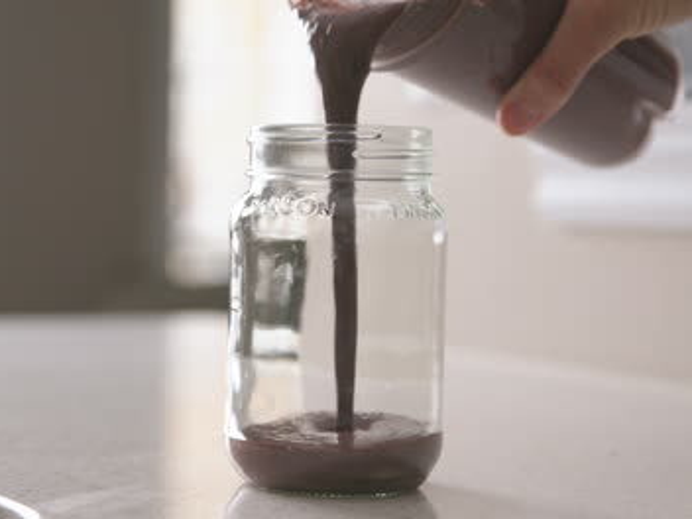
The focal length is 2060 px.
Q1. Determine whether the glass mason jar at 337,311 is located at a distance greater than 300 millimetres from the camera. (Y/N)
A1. Y.

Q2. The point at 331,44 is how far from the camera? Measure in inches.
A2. The point at 331,44 sits about 29.6 inches away.

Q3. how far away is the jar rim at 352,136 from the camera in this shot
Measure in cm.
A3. Roughly 74.1 centimetres from the viewpoint.

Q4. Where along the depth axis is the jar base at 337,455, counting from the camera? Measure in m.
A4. Maybe 0.724 metres.

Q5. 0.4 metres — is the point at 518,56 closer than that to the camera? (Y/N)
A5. N.

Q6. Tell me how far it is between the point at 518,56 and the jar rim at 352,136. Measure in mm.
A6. About 92 millimetres, straight-line.

